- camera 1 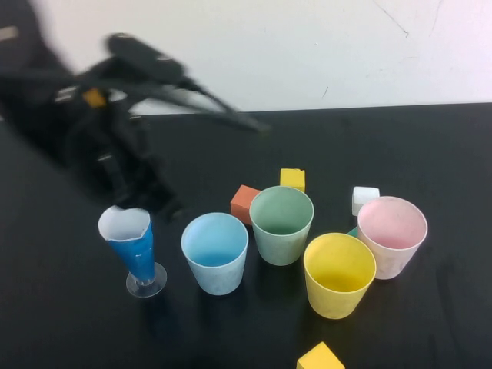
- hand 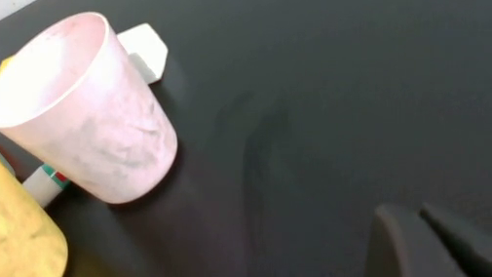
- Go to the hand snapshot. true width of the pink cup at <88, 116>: 2 inches.
